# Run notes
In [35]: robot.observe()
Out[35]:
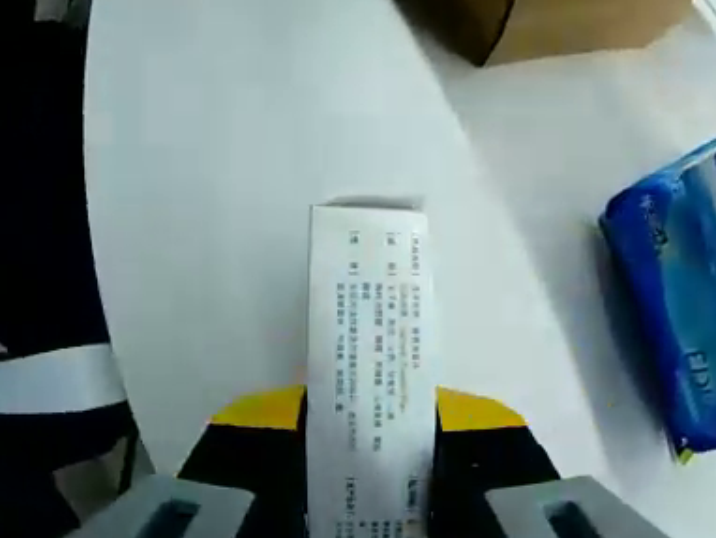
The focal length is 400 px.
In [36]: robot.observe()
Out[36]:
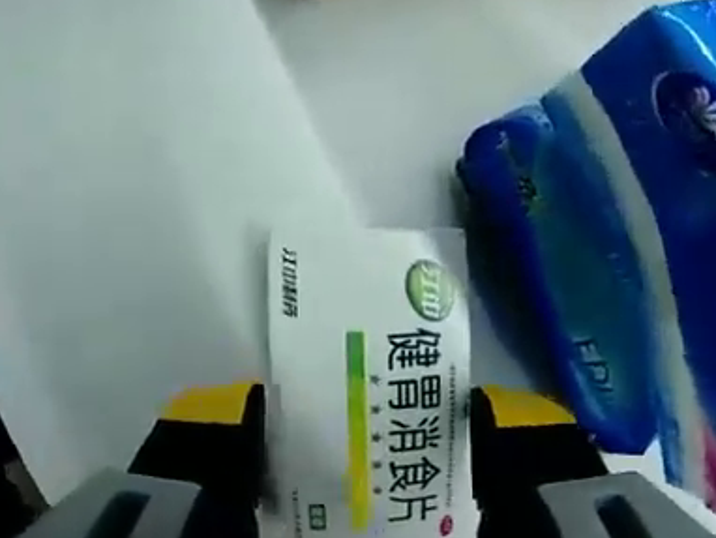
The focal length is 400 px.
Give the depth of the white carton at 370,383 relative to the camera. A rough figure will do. 5 inches
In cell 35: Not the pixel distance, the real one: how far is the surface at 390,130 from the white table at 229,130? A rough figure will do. 3 inches
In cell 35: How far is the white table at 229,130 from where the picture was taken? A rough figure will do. 7 inches
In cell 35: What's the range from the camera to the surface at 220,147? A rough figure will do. 7 inches
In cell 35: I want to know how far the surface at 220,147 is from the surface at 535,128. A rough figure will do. 6 inches
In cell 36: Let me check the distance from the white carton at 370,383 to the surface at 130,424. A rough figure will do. 4 inches
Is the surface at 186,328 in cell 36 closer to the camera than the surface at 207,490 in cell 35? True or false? False
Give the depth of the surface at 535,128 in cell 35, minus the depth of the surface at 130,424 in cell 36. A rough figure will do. 2 inches
